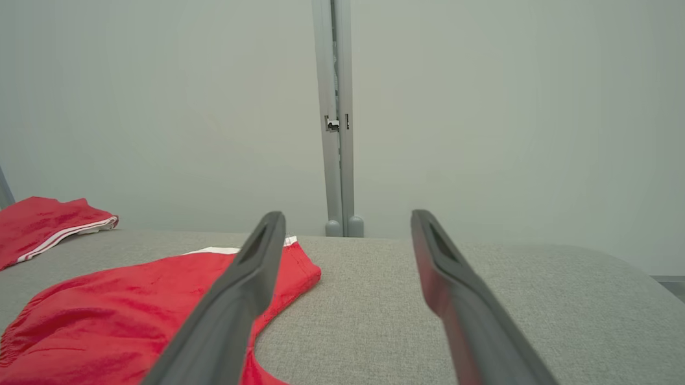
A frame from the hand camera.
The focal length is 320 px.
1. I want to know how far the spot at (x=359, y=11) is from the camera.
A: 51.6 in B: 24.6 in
B
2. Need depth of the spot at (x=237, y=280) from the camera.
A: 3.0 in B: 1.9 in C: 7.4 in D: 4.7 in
A
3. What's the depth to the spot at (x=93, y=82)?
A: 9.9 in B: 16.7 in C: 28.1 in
C
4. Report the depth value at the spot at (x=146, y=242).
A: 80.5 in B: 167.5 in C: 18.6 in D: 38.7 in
C
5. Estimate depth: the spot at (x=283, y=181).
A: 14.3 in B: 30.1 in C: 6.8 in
B
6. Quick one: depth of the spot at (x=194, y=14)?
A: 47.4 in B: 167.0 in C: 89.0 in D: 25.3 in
D
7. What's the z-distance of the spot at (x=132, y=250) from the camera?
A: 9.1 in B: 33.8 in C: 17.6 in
C
